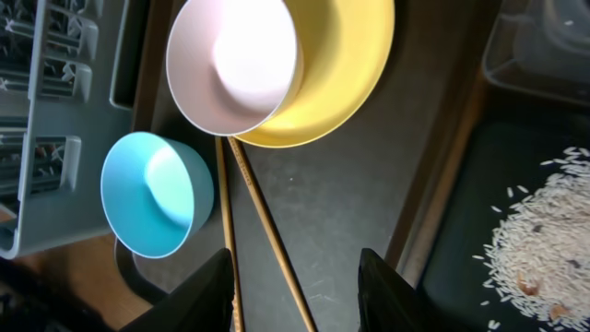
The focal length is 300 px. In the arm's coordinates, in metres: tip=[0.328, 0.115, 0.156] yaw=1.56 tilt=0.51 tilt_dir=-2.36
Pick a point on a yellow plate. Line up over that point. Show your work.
Yellow plate: pixel (345, 27)
Going straight down, the gripper lands at: (366, 192)
Gap right in the image ≈ -0.019 m
Gap up in the image ≈ 0.134 m
Image right, in the arm's axes = (cos(yaw), sin(yaw)) = (cos(1.56), sin(1.56)) = (0.011, 1.000)
Image up, in the arm's axes = (-sin(yaw), cos(yaw)) = (-1.000, 0.011)
Move = gap right × image right + gap up × image up = -0.019 × (0.011, 1.000) + 0.134 × (-1.000, 0.011) = (-0.134, -0.018) m
Target = tip + move = (0.328, 0.115) + (-0.134, -0.018) = (0.194, 0.097) m
Length of the move = √((-0.134)² + (-0.018)²) = 0.135 m
Lined up before moving (within 0.02 m)? 0.135 ≥ 0.02, so no
